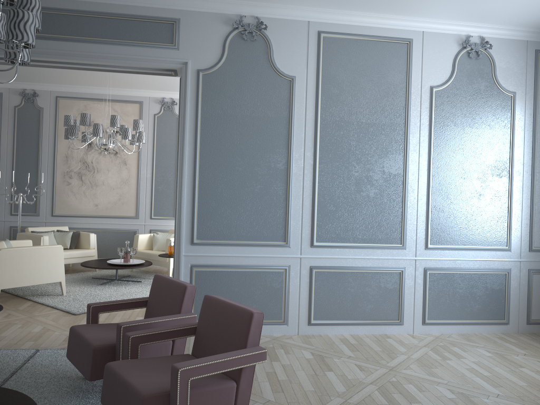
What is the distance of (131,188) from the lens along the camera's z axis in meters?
7.29

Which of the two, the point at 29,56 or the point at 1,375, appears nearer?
the point at 29,56

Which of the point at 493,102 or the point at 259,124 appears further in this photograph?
the point at 493,102

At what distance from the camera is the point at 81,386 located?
2.74m

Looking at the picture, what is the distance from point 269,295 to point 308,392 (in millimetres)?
1197

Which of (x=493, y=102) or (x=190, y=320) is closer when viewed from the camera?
(x=190, y=320)

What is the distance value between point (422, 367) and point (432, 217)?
1366 mm

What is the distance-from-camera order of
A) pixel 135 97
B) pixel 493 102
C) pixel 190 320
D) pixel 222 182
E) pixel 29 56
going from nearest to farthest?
1. pixel 29 56
2. pixel 190 320
3. pixel 222 182
4. pixel 493 102
5. pixel 135 97

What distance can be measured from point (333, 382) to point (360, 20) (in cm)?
291

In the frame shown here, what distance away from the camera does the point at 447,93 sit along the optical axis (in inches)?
163

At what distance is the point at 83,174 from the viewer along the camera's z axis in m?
7.19

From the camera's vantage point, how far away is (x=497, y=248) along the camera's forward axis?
419 cm

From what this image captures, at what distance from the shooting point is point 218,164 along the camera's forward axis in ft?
12.7

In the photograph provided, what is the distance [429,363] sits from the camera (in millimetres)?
3371

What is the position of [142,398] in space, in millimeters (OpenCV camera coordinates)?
(-502, 802, 1837)

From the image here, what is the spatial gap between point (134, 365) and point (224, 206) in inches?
73.4

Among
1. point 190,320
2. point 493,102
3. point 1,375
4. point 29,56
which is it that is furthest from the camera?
point 493,102

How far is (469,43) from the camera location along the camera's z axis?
414 centimetres

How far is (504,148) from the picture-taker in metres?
4.22

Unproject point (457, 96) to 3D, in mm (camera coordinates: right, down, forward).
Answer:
(1666, -872, 4156)

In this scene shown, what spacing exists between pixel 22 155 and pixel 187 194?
4507 mm

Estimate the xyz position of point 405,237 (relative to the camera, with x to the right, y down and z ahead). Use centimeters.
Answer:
(118, 37, 407)

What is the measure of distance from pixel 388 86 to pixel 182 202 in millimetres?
2033
